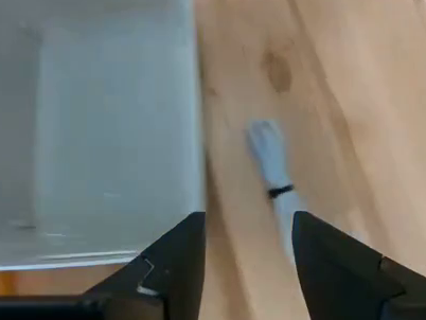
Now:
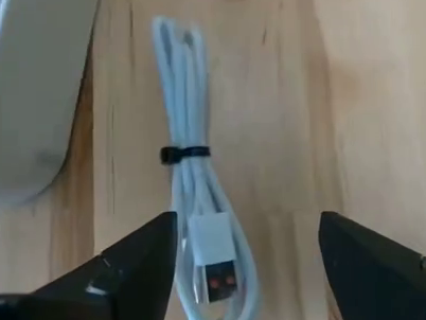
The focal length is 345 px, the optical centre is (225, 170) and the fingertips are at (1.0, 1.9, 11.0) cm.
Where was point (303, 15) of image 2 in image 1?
[324, 93]
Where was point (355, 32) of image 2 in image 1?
[357, 97]
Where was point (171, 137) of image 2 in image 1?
[270, 183]
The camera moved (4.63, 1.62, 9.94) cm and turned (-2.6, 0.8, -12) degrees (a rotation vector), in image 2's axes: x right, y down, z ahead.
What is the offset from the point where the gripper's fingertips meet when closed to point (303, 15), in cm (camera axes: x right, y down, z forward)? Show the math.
In image 1: (324, 93)
Lens distortion: small
With the camera's turn undone = (324, 93) rotated by (2.6, -0.8, 12) degrees = (335, 99)
Shift in y = 99 - 15 = 84 px
Pixels from centre = 99 - 170 = -71 px
Depth = (focal length * move down - pixels from centre * move ahead) / shift = (345 * 1.62 - (-71) * 9.94) / 84 = (558.9 - (-705.74)) / 84 = 1264.64 / 84 = 15.1 cm
Right of the camera = (x - centre x) * depth / focal length = (303 - 225) * 15.1 / 345 = 3.4 cm
Down from the camera = (y - centre y) * depth / focal length = (15 - 170) * 15.1 / 345 = -6.8 cm
From the fingertips = (right, down, depth) - fingertips = (3.4, -6.8, 15.1) - (1.0, 1.9, 11.0) = (2.4, -8.7, 4.1) cm
If I closed now, would that point be between the fingertips? no
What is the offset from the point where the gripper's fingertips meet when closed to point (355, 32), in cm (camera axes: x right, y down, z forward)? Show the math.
In image 1: (357, 97)
Lens distortion: small
With the camera's turn undone = (357, 97) rotated by (2.6, -0.8, 12) degrees = (367, 110)
Shift in y = 110 - 32 = 78 px
Pixels from centre = 110 - 170 = -60 px
Depth = (focal length * move down - pixels from centre * move ahead) / shift = (345 * 1.62 - (-60) * 9.94) / 78 = (558.9 - (-596.4)) / 78 = 1155.3 / 78 = 14.8 cm
Right of the camera = (x - centre x) * depth / focal length = (355 - 225) * 14.8 / 345 = 5.6 cm
Down from the camera = (y - centre y) * depth / focal length = (32 - 170) * 14.8 / 345 = -5.9 cm
From the fingertips = (right, down, depth) - fingertips = (5.6, -5.9, 14.8) - (1.0, 1.9, 11.0) = (4.6, -7.8, 3.8) cm
If I closed now, would that point be between the fingertips? no
